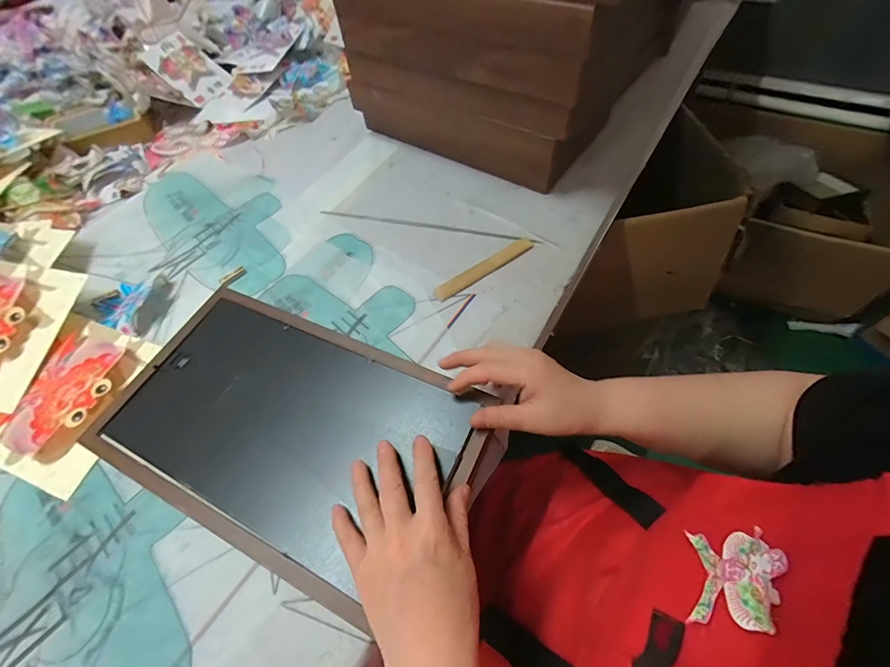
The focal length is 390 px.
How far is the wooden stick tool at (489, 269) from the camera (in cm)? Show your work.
Edges: (433, 298), (532, 240)
Actual span parallel to the image plane: about 14.2 cm
Span in the image = sqrt((532 - 433)^2 + (298 - 240)^2) = 115 px
Depth = focal length * actual span / span in the image = 390 * 14.2 / 115 = 48.2 cm
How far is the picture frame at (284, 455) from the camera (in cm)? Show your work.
Edges: (195, 313), (475, 497)
Actual span parallel to the image plane: about 30.7 cm
Span in the image = sqrt((475 - 195)^2 + (497 - 313)^2) = 335 px
Depth = focal length * actual span / span in the image = 390 * 30.7 / 335 = 35.7 cm
